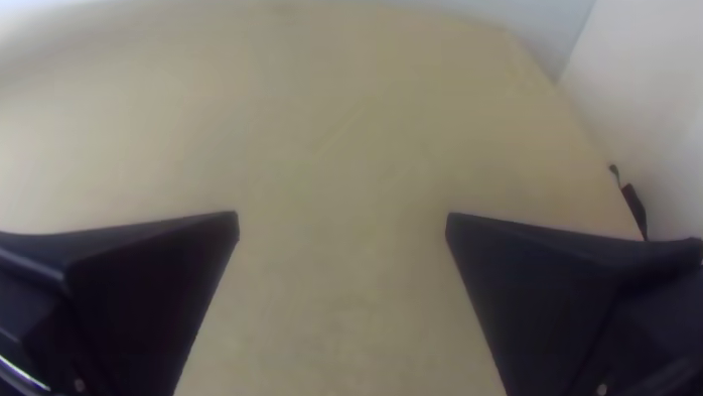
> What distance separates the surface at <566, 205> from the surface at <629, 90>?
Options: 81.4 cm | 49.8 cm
81.4 cm
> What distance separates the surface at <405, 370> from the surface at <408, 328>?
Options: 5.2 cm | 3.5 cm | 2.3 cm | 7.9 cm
2.3 cm
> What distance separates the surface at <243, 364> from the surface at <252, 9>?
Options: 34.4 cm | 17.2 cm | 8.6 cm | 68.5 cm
34.4 cm
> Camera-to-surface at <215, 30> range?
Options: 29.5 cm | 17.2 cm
29.5 cm
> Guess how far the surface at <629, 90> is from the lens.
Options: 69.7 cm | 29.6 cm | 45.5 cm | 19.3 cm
69.7 cm
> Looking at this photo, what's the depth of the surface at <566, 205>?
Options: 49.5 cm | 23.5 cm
23.5 cm
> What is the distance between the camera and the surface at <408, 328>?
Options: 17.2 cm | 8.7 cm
17.2 cm
